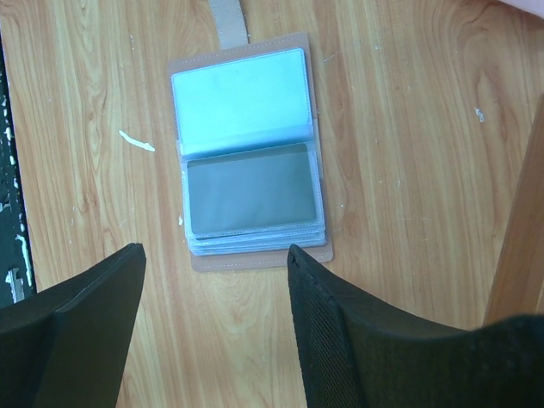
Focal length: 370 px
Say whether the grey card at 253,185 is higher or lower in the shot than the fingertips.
In the shot, the grey card at 253,185 appears higher than the fingertips.
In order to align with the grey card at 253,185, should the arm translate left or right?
Right, I think.
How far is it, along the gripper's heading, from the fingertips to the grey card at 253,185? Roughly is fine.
Close to 9 centimetres.
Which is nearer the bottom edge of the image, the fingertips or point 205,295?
Point 205,295 is nearer the bottom of the image than the fingertips.
